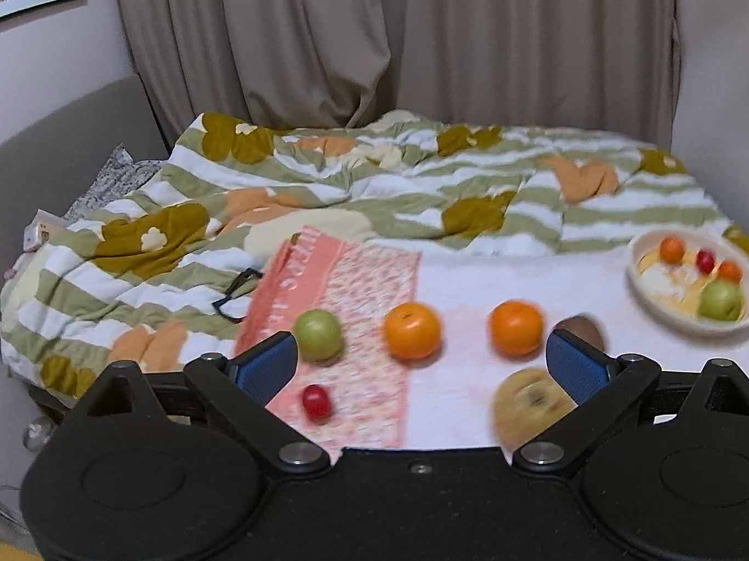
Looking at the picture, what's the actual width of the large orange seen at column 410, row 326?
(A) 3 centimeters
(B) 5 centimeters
B

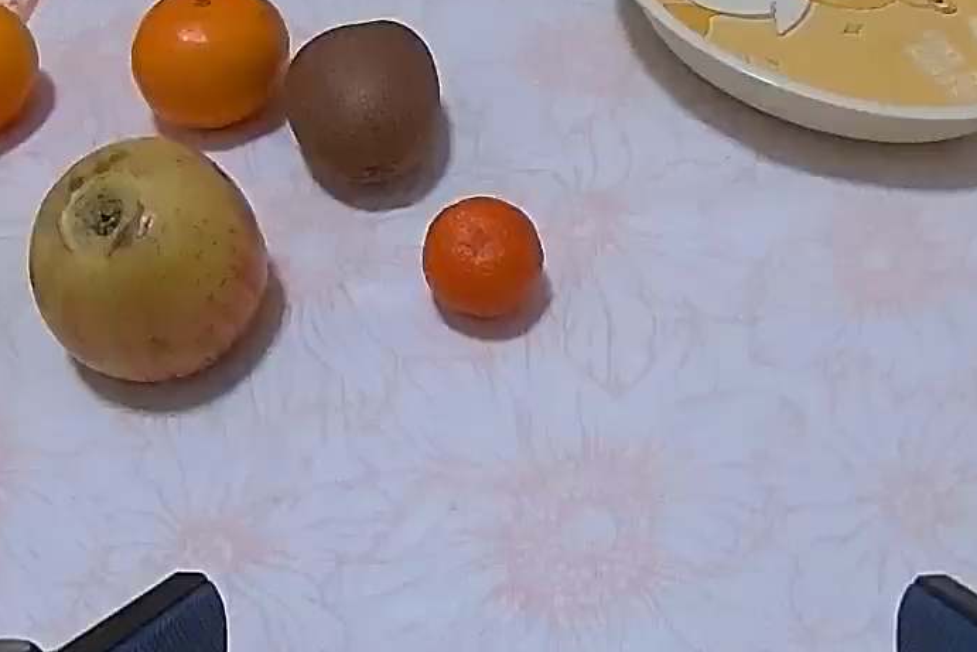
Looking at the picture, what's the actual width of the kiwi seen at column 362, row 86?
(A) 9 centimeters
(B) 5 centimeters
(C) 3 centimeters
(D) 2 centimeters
B

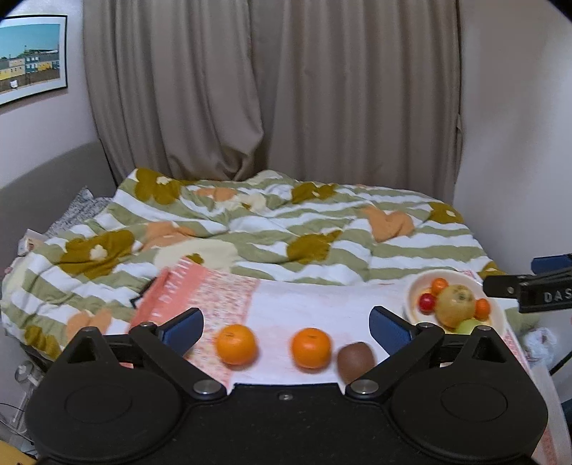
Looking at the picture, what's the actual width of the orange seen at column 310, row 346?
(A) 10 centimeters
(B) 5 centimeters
B

